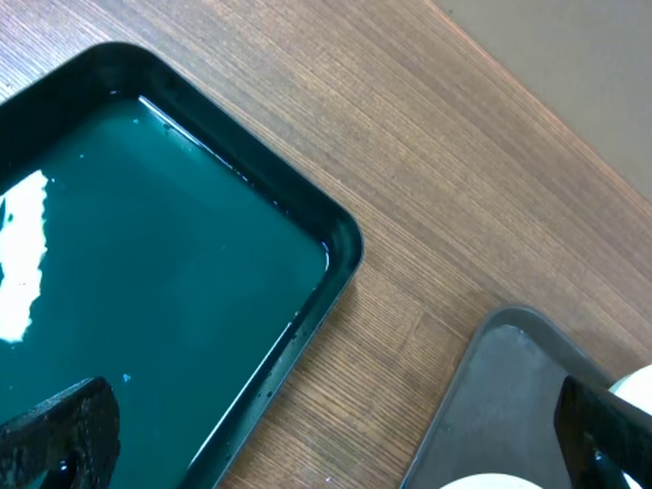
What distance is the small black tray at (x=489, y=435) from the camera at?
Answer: 0.292 meters
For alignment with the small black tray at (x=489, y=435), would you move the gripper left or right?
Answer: Right
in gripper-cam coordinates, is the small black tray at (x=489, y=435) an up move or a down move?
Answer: Down
